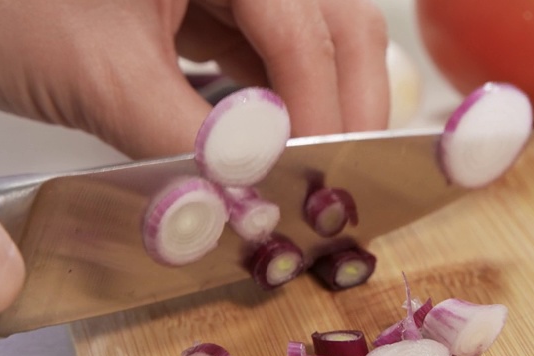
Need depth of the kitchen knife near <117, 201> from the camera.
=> About 0.448 m
